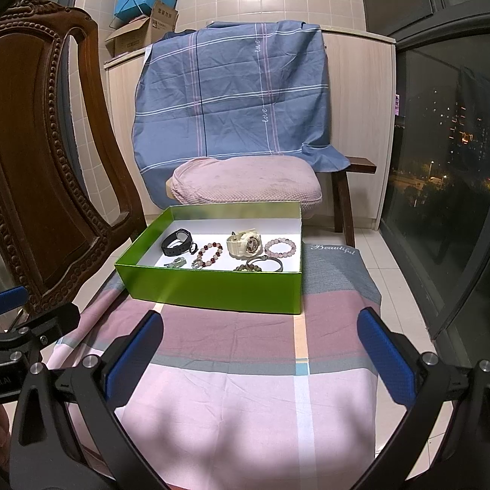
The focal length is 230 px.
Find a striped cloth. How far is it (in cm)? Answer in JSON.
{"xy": [241, 400], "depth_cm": 20.3}
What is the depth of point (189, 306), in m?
0.321
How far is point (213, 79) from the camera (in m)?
0.861
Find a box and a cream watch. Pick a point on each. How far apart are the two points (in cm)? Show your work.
Box: at (216, 288), depth ~ 29.0 cm
Cream watch: at (245, 244), depth ~ 39.1 cm
Difference in the image plane ~ 6.5 cm
Depth difference = 39.1 - 29.0 = 10.1 cm
Straight-line distance = sqrt(difference in the image plane**2 + depth difference**2) = sqrt(6.5**2 + 10.1**2) = 12.0 cm
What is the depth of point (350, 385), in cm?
20.4
